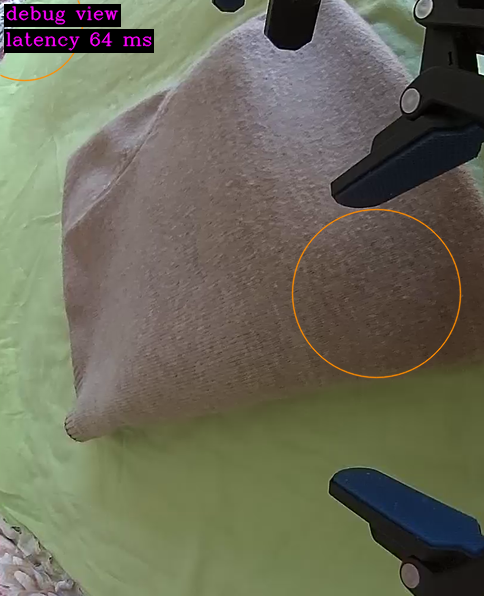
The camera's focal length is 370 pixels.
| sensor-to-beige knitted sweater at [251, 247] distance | 164 mm |
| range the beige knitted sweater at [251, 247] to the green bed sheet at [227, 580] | 231 mm |
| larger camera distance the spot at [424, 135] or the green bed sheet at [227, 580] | the green bed sheet at [227, 580] |
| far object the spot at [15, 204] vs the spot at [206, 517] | the spot at [15, 204] |
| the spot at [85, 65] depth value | 398 mm |
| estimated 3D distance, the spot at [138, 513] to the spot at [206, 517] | 79 mm |
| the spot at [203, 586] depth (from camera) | 220 mm |
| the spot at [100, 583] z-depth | 297 mm |
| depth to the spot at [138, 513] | 267 mm |
